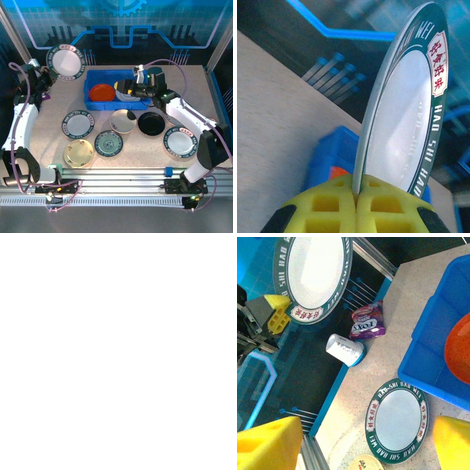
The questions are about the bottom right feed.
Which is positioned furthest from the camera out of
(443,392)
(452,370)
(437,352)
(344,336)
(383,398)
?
(344,336)

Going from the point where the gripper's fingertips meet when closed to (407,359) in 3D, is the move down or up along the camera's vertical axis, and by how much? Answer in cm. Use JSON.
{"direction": "up", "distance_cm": 2.6}

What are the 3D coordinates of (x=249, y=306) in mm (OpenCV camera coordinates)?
(-167, -76, 314)

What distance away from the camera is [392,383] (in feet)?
1.489

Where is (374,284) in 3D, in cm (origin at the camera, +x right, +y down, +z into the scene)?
(8.4, -27.3, 74.9)

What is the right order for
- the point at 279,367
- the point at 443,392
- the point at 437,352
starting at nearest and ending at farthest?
the point at 443,392 < the point at 437,352 < the point at 279,367

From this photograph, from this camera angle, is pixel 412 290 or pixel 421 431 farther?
pixel 412 290

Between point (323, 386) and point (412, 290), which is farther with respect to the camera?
point (323, 386)

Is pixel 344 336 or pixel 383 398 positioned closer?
pixel 383 398

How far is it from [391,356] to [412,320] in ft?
0.373

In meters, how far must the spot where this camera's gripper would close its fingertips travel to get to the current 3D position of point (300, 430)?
0.033

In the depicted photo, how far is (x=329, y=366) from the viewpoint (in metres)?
0.739

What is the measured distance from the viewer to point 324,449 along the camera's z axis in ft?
1.990

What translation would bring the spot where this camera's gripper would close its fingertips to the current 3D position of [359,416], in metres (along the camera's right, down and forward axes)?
(0.012, 0.141, 0.433)

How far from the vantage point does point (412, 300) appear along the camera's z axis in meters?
0.545

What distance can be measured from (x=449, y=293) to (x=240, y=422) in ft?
2.353

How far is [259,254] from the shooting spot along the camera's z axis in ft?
1.885

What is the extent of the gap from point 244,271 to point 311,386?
1.391ft

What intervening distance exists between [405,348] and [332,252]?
30.2 cm

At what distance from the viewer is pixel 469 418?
11.73 inches

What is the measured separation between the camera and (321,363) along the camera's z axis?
2.368ft

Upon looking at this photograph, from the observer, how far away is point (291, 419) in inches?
3.39

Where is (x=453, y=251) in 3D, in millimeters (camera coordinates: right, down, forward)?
(265, -270, 487)

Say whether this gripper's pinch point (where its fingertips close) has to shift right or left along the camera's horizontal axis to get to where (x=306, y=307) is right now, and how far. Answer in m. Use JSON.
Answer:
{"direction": "left", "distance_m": 0.083}

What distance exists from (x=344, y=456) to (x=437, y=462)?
280 millimetres

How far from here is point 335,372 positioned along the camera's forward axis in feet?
2.476

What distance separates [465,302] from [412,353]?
0.503 feet
